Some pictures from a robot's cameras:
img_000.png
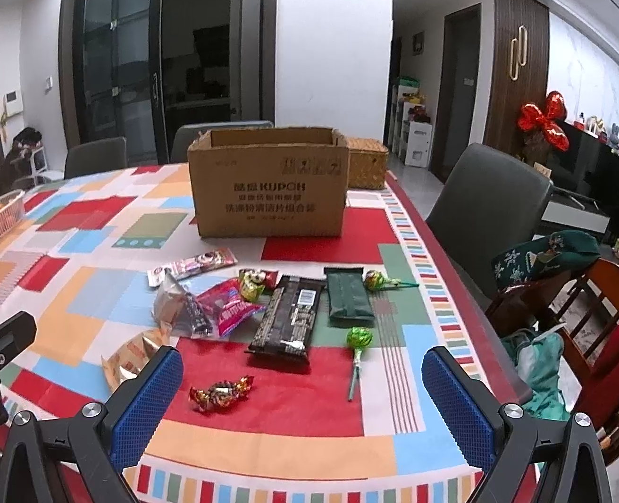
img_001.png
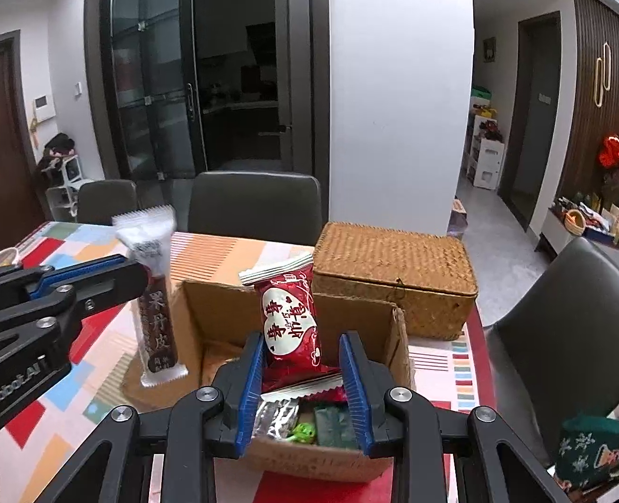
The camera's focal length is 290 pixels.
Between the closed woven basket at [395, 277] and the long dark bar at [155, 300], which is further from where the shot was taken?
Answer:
closed woven basket
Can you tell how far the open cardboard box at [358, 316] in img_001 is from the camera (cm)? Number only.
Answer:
28.2
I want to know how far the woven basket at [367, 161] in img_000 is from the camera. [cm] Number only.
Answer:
62.8
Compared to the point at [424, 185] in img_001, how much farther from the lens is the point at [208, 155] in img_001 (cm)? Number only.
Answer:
31.6
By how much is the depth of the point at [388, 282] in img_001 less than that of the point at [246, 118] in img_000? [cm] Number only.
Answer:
125.9
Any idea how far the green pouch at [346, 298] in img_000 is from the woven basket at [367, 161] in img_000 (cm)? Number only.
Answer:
40.2
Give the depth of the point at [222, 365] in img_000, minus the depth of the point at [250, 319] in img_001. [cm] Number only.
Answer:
-5.1
